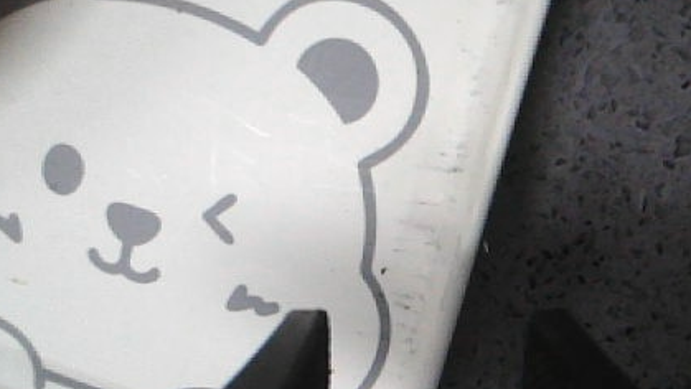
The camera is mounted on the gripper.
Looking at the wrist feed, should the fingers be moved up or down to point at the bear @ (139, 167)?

up

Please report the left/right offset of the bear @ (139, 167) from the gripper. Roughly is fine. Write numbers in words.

left by six centimetres

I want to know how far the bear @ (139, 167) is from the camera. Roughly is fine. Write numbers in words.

seventeen centimetres

